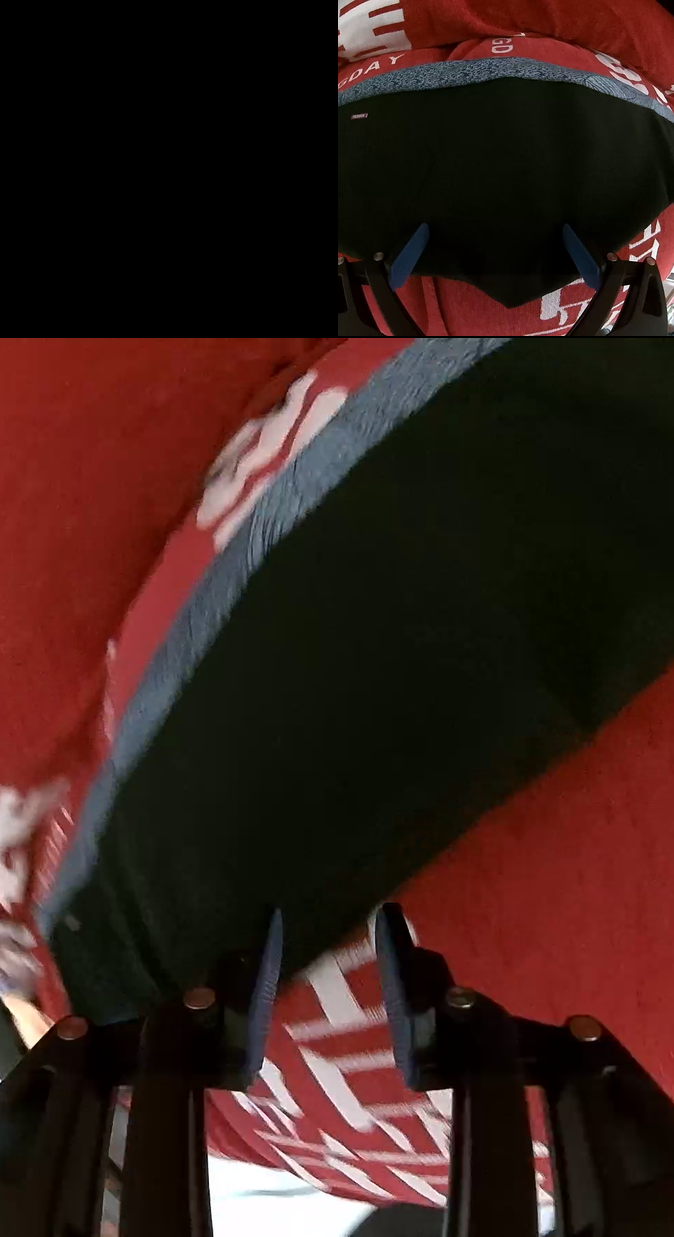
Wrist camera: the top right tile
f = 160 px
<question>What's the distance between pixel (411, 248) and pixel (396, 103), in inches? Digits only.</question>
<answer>5.1</answer>
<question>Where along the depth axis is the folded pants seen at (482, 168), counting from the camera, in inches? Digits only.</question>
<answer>4.5</answer>
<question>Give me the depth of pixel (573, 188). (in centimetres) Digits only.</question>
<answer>11.6</answer>
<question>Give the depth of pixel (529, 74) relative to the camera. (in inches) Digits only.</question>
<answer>5.3</answer>
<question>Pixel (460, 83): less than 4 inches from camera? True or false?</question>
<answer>false</answer>
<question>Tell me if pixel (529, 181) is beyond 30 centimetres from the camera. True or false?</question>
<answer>false</answer>
